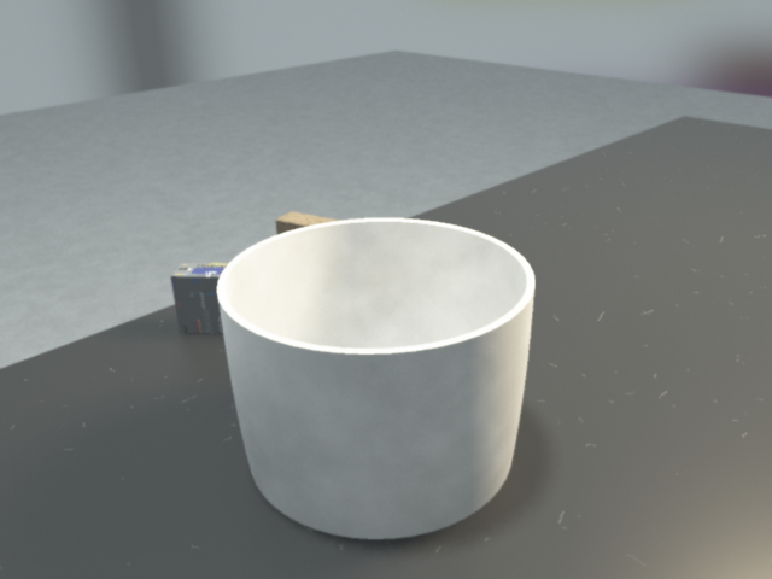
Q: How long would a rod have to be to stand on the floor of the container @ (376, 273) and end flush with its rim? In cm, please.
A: 8.8
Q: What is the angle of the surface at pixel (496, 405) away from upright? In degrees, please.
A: 2
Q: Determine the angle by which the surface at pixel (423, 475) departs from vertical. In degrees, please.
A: 4
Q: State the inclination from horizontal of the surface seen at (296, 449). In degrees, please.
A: 88
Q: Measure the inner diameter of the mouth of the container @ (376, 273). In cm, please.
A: 13.1
